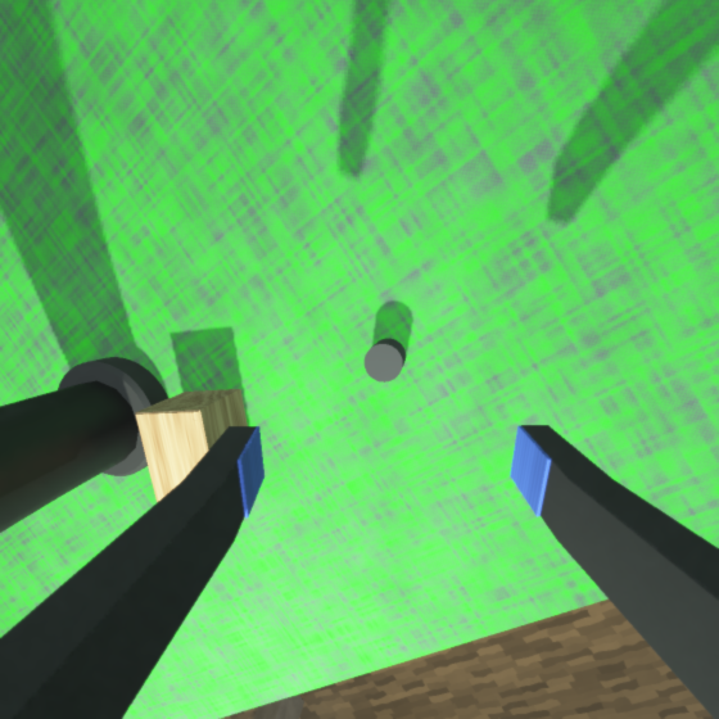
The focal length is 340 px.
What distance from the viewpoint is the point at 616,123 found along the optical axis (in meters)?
0.168

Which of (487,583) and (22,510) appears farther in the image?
(487,583)

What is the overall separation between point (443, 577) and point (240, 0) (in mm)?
377

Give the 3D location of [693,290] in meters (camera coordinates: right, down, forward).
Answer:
(0.170, -0.035, 0.175)

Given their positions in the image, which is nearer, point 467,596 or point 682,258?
point 682,258

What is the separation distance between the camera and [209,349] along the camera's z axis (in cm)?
24.3

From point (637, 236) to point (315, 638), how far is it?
352 mm

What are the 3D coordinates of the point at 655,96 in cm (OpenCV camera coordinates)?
(14.0, -12.4, 16.3)

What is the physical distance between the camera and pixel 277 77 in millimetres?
197

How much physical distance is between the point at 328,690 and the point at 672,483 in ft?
6.243

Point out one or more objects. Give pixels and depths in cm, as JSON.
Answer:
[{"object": "block", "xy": [185, 432], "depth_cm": 20.5}, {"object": "cap", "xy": [385, 360], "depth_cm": 19.4}]

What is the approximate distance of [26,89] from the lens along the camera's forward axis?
232 millimetres

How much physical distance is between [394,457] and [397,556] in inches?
3.00

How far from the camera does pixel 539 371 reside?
0.199m

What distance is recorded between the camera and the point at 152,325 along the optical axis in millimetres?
249

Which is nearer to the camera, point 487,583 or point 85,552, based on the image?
point 487,583

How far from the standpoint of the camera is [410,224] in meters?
0.198

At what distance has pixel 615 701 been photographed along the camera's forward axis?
1.209m
